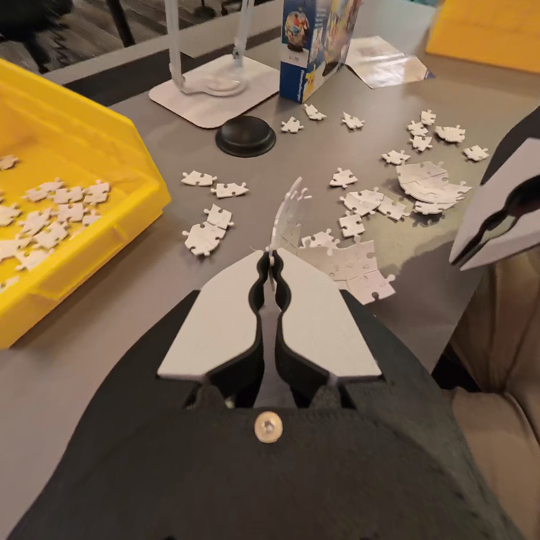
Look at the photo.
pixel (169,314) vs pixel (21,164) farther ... pixel (21,164)
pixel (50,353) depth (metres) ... 0.20
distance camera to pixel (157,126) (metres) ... 0.35
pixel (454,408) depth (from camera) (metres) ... 0.24
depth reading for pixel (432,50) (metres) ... 0.49
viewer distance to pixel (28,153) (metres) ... 0.31
